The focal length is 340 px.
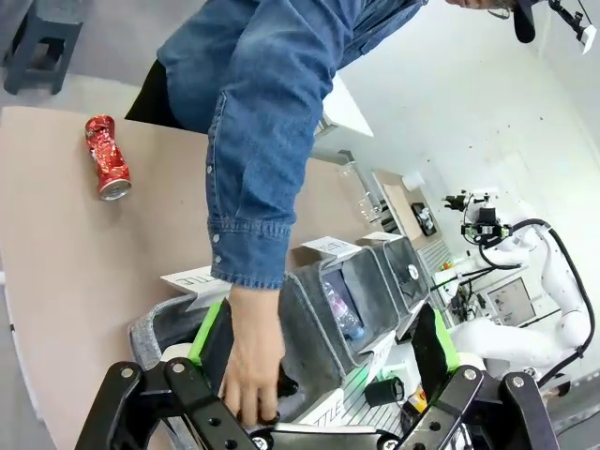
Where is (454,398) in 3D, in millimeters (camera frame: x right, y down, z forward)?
(43, 47, 80)

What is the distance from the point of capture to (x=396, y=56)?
309.9cm

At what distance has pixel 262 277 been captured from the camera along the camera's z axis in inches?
14.72

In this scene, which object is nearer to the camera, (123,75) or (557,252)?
(557,252)

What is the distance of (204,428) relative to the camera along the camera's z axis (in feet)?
0.238

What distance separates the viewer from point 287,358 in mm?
577

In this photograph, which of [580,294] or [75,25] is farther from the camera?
[75,25]

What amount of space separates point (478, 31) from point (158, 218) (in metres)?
3.599

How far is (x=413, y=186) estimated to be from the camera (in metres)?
2.657

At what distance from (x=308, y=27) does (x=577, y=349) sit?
3.451ft

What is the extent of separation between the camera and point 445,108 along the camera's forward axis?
339.5cm

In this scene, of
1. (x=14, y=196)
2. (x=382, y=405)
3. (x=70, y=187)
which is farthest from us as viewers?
(x=382, y=405)

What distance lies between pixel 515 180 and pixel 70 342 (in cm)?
376.5

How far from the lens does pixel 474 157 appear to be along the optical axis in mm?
3269

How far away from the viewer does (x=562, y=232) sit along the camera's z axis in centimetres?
275.3

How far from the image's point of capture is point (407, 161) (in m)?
3.721

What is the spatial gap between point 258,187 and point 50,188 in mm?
310

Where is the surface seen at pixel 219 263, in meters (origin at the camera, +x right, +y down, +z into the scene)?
(-0.091, 0.038, 0.377)

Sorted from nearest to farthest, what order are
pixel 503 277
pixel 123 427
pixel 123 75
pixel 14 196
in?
pixel 123 427, pixel 14 196, pixel 123 75, pixel 503 277

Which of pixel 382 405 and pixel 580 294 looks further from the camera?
pixel 382 405

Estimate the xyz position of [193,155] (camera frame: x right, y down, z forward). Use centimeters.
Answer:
(-21.5, -15.1, 65.4)

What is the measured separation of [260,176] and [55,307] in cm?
30.2

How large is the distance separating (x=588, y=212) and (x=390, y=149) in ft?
7.824
